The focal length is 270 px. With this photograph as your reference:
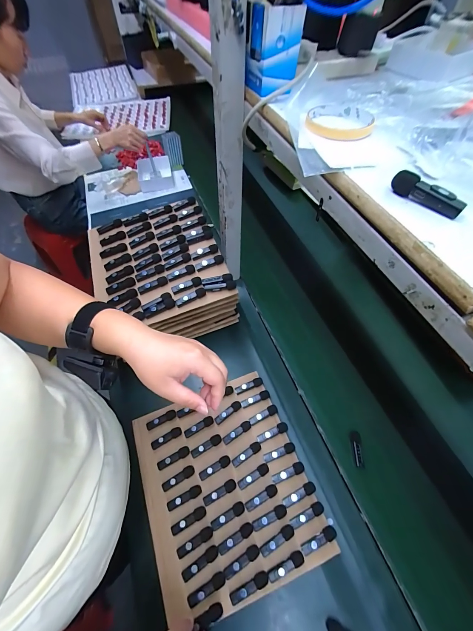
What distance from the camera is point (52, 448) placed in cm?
23.4

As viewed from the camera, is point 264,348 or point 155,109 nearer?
point 264,348

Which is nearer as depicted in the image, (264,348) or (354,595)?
(354,595)

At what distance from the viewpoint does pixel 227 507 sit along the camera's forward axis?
0.482 metres

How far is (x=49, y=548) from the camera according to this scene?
254mm

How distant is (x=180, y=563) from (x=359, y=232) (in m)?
0.577

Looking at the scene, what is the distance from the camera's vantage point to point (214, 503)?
48.7cm

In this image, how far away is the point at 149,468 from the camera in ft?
1.723

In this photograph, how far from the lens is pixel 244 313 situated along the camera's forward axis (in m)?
0.693

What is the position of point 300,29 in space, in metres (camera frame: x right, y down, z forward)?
(0.079, -0.355, 0.329)

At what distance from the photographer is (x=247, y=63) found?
15.27 inches

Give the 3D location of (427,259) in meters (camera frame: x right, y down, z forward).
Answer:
(0.154, -0.045, 0.215)

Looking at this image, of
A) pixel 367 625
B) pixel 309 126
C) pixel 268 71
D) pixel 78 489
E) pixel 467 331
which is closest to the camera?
pixel 467 331

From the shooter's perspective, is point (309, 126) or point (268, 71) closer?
point (309, 126)

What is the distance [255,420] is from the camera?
560 millimetres

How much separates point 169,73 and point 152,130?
23.03 inches

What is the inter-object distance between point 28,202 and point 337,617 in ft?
5.139

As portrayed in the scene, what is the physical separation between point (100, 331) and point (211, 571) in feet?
1.443

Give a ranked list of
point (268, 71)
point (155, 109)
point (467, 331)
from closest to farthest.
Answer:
point (467, 331) → point (268, 71) → point (155, 109)

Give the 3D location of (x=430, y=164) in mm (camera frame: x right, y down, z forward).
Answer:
(200, -156, 274)

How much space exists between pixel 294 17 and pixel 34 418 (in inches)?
20.10

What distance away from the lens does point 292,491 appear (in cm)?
49.1

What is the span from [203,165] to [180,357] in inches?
48.33
